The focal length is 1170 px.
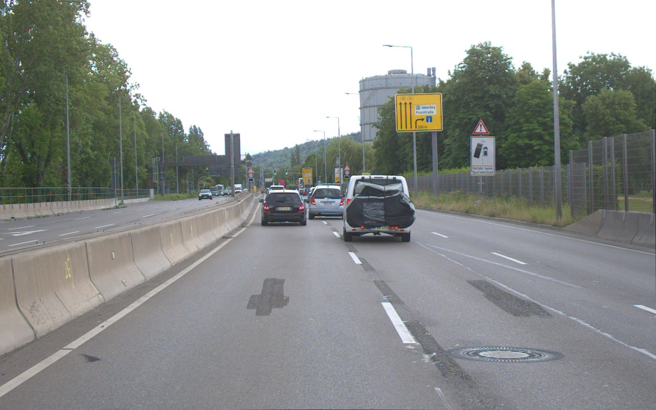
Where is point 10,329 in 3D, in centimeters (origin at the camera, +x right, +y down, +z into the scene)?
(-289, 117, 1073)

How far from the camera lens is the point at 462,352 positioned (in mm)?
11017

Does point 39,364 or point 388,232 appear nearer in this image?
point 39,364

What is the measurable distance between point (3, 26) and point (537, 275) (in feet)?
147

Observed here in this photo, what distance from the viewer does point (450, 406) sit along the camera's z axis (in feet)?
27.2

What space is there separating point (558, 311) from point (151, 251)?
7.49 metres

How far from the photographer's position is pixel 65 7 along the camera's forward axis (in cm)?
7828

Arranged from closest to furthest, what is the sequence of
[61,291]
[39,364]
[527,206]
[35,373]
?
[35,373]
[39,364]
[61,291]
[527,206]

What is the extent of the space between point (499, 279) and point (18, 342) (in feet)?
36.3

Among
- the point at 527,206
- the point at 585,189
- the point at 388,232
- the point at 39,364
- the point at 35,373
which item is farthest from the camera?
the point at 527,206

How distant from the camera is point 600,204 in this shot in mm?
36169

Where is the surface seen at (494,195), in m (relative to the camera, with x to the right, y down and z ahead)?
(9.23, -0.28, 64.01)

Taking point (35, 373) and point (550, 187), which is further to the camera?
point (550, 187)

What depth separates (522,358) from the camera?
10.7m

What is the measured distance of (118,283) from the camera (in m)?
15.8

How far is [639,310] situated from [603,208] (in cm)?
2167

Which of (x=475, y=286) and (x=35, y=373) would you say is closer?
(x=35, y=373)

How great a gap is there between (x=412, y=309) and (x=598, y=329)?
108 inches

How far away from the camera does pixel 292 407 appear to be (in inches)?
324

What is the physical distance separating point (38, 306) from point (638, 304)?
803 cm

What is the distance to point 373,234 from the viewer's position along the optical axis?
31518mm

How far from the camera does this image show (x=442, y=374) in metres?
9.73

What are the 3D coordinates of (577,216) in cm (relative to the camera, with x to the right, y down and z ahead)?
(840, 51, 3908)
